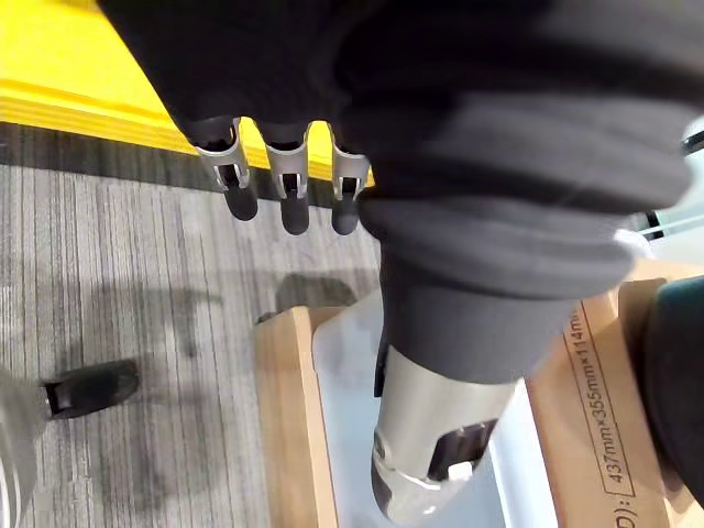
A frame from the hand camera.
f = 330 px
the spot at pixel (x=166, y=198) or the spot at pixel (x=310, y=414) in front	The spot at pixel (x=310, y=414).
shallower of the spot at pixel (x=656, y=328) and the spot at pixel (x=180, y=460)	The spot at pixel (x=656, y=328).
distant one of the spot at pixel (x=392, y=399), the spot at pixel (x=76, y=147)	The spot at pixel (x=76, y=147).
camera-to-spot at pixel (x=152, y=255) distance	575 mm.
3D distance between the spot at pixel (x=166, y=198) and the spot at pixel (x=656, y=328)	697 mm.
